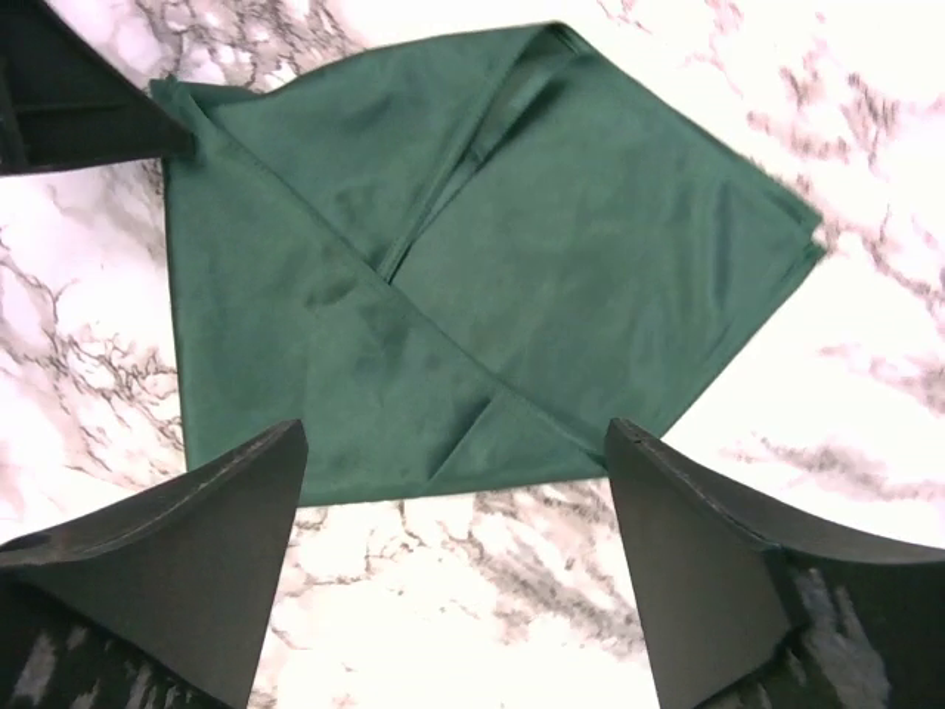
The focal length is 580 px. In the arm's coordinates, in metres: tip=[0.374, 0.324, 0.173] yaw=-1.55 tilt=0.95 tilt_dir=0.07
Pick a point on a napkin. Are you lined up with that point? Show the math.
Napkin: at (486, 266)
Spot straight below the gripper: (484, 418)
Error right in the picture ≈ 0.003 m
Error up in the picture ≈ 0.079 m
Picture right, in the arm's axes = (cos(yaw), sin(yaw)) = (cos(-1.55), sin(-1.55)) = (0.021, -1.000)
Picture up, in the arm's axes = (-sin(yaw), cos(yaw)) = (1.000, 0.021)
Move = error right × picture right + error up × picture up = 0.003 × (0.021, -1.000) + 0.079 × (1.000, 0.021) = (0.079, -0.001) m
Target = tip + move = (0.374, 0.324) + (0.079, -0.001) = (0.453, 0.323) m
Distance to move = √(0.079² + (-0.001)²) = 0.079 m
Lined up (within 0.02 m)? 0.079 ≥ 0.02, so no
